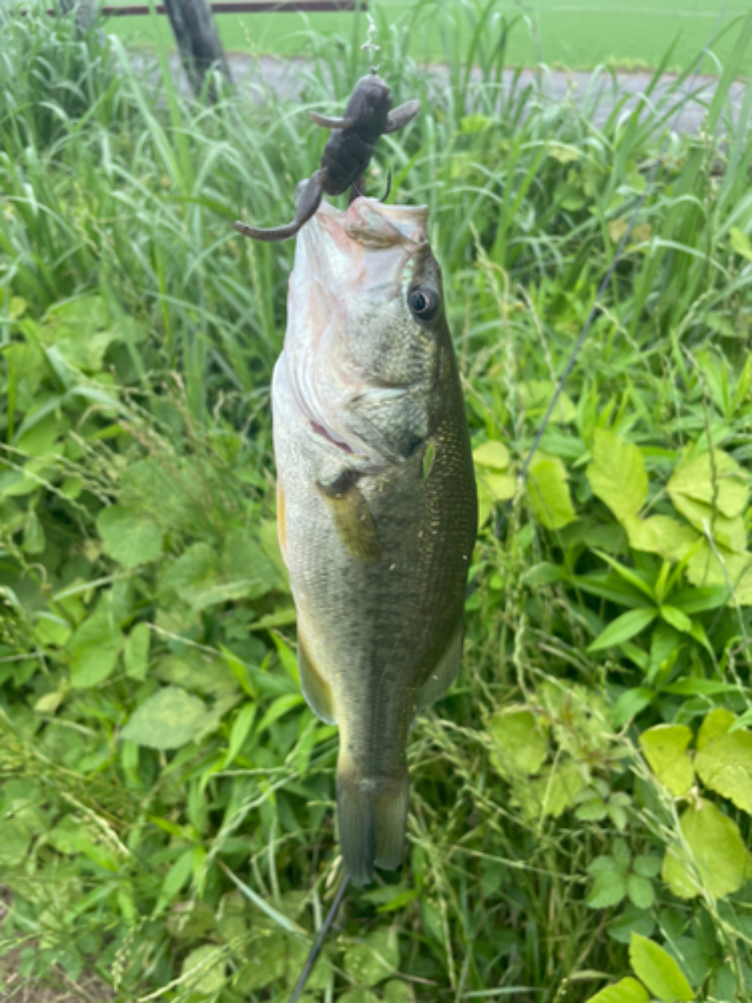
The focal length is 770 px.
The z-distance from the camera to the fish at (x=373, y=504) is 35.4 centimetres.
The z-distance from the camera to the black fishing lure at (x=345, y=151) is 31.8 centimetres.
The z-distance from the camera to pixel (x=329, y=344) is 36.1 centimetres.
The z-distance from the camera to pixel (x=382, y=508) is 35.4 centimetres.
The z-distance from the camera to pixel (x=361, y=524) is 34.9 centimetres.
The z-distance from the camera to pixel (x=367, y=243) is 35.5 centimetres.
